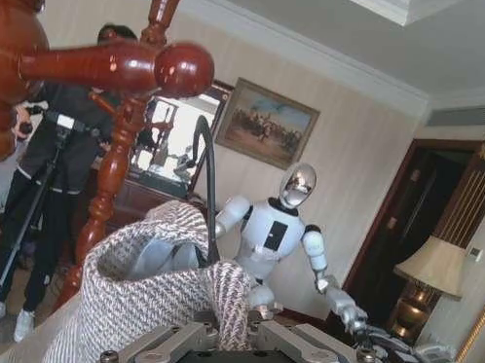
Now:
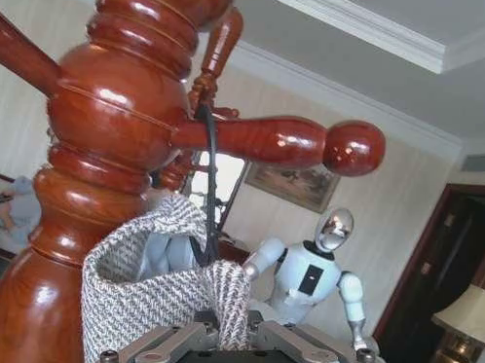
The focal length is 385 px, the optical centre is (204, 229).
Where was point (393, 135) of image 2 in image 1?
[361, 91]
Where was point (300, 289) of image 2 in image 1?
[265, 245]
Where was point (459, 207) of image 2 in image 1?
[424, 162]
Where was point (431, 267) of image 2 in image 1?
[397, 221]
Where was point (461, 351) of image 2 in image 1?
[419, 299]
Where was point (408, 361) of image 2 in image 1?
[375, 311]
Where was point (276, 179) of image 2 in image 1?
[246, 138]
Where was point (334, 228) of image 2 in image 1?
[297, 184]
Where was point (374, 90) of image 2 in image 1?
[342, 44]
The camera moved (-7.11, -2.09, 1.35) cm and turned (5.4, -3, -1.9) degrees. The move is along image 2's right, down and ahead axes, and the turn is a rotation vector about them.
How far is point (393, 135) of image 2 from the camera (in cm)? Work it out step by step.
In image 1: (361, 91)
Lens distortion: small
Corrected for the turn = (361, 91) rotated by (-5.4, 3, 1.9) degrees = (384, 134)
Parallax in x = 384 - 393 = -9 px, too small to triangulate
Depth ≈ 351.8 cm
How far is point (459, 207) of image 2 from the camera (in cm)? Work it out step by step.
In image 1: (424, 162)
Lens distortion: small
Corrected for the turn = (424, 162) rotated by (-5.4, 3, 1.9) degrees = (450, 205)
Parallax in x = 450 - 459 = -9 px, too small to triangulate
Depth ≈ 347.7 cm
